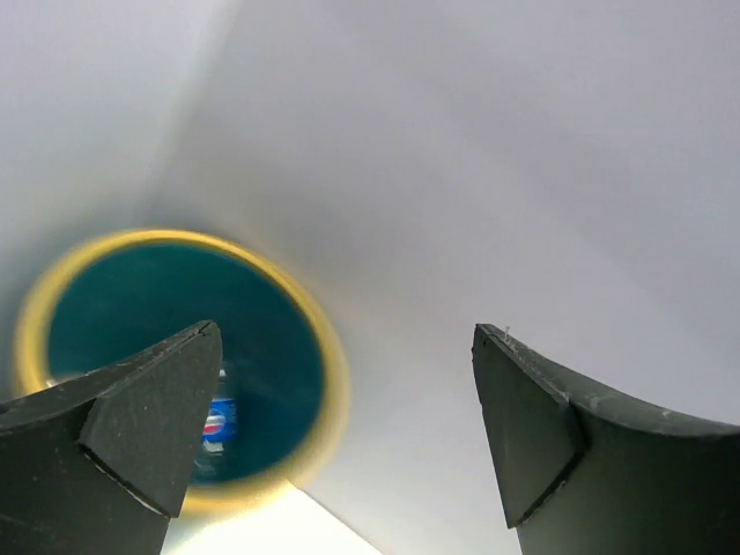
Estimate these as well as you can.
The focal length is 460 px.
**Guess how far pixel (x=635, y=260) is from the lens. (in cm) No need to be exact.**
37

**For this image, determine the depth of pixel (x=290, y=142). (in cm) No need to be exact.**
39

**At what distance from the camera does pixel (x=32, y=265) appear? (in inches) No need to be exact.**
16

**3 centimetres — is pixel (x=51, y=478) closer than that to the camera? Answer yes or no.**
no

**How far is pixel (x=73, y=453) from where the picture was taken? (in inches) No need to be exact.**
3

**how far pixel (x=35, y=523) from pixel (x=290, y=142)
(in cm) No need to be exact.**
36

